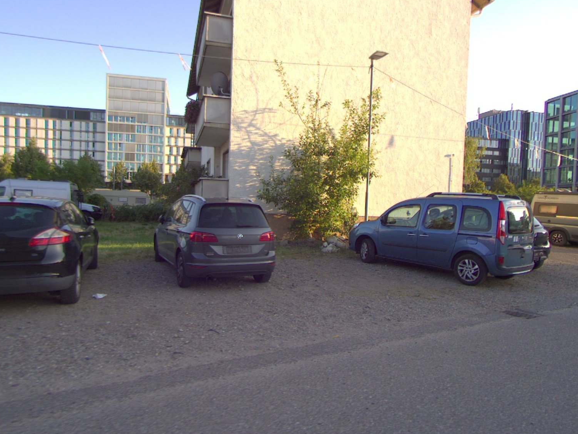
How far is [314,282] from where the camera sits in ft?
23.7

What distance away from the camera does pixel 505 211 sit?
8.01 m

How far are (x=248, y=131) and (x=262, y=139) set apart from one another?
1.93 feet

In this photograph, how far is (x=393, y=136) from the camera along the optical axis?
15301 mm

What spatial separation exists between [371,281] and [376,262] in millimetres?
2315

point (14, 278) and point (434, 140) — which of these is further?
point (434, 140)

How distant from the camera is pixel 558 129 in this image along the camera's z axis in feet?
272

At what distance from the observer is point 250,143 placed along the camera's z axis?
13.5 meters

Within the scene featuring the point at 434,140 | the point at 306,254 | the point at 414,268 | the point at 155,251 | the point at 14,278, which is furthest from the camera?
the point at 434,140

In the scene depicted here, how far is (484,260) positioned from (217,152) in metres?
13.0

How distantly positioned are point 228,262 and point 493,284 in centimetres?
549

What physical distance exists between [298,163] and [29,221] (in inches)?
360

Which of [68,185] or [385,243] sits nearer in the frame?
[385,243]

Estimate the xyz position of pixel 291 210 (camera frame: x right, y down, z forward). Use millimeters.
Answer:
(66, -221, 12780)

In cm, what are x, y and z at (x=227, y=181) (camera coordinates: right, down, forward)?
(-218, -121, 1330)

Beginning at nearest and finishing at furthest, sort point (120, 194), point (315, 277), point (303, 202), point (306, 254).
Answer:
point (315, 277) < point (306, 254) < point (303, 202) < point (120, 194)

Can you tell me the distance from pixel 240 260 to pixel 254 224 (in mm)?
633

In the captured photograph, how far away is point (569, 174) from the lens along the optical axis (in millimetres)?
80022

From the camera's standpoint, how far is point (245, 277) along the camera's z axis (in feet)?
22.6

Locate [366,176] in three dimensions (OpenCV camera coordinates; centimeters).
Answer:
(259, -132, 1298)

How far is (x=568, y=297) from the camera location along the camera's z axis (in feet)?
24.2

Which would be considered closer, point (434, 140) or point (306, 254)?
point (306, 254)

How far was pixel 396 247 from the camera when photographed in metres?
9.49
